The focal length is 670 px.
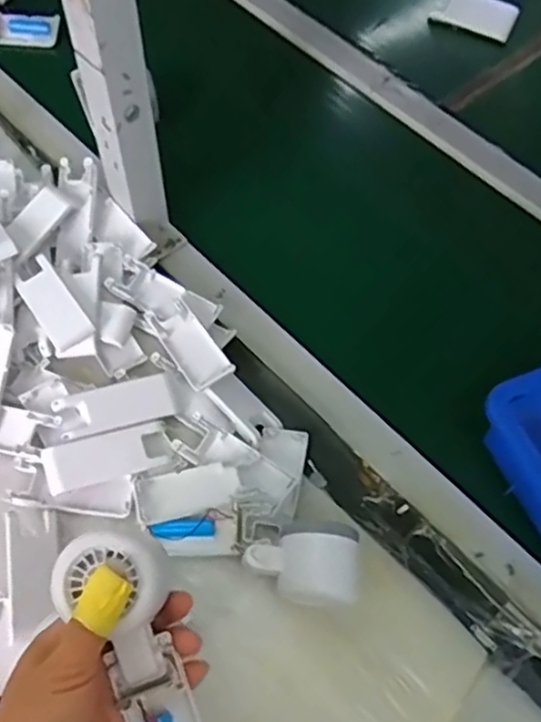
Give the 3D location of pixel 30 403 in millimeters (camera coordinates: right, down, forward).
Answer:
(-207, 37, 569)

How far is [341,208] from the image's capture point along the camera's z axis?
0.841 meters

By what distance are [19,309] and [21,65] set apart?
0.416 m

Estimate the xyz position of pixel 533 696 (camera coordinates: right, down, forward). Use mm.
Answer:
(192, 245, 474)

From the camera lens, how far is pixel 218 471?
534 mm

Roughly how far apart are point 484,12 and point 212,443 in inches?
27.08

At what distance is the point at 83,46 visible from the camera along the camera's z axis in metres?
0.525

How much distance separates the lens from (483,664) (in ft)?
1.589

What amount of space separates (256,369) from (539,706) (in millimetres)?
347

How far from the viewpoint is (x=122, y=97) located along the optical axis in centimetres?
55.9

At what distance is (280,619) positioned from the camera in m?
0.483

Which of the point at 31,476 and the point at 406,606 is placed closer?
the point at 406,606

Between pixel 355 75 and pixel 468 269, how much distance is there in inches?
10.37

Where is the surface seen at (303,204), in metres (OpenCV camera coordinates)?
(0.040, -0.189, 0.837)

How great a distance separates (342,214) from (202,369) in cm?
35.1

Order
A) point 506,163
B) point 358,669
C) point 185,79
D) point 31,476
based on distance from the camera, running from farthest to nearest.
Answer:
point 506,163 > point 185,79 > point 31,476 > point 358,669

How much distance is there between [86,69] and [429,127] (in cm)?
42.3

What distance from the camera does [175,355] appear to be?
59.4 centimetres

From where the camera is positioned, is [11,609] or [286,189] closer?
[11,609]

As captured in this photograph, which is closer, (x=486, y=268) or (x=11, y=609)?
(x=11, y=609)

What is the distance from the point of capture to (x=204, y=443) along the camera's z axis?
0.555 meters

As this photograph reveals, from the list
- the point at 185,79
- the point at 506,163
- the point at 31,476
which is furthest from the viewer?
the point at 506,163

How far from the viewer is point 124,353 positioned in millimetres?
603
